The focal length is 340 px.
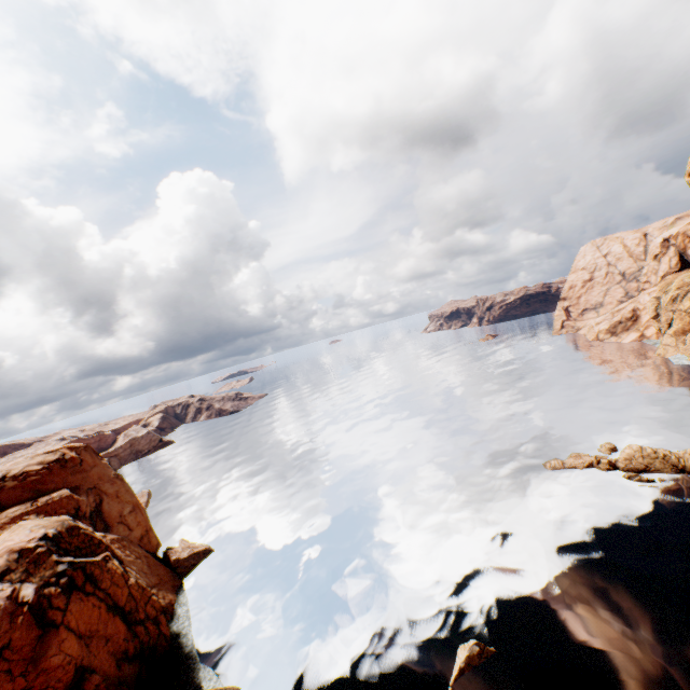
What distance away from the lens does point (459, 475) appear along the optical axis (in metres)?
48.8

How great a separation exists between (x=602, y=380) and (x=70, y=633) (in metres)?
84.1

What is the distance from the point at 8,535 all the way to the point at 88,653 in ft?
42.0

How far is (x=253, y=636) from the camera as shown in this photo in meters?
32.0

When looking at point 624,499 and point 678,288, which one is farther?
point 678,288

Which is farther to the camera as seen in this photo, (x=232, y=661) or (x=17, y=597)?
(x=232, y=661)

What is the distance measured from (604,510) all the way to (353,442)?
4540cm

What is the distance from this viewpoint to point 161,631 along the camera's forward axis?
3269 centimetres

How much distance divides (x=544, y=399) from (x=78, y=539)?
7251 cm

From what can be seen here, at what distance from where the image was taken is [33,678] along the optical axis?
70.7 ft

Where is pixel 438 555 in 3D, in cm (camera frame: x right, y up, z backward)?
(955, -2157, -3531)

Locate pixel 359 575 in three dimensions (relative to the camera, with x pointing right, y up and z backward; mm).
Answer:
(1510, -23873, -35781)

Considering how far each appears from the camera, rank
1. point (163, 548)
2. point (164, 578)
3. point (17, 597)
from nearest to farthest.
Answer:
point (17, 597)
point (164, 578)
point (163, 548)

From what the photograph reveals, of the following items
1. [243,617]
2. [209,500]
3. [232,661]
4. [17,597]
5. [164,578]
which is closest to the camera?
[17,597]

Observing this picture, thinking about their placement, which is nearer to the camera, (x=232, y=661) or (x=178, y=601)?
(x=232, y=661)

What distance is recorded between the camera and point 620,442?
45.8 meters

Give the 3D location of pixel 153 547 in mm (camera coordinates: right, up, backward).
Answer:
(-28532, -30139, -51438)

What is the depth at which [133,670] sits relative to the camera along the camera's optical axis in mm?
28438

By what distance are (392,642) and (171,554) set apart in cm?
3157

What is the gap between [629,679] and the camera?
2119cm

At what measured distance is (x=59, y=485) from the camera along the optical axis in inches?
1689

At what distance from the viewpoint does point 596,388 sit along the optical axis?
65.0 meters

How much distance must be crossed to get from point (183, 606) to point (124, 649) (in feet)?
35.8
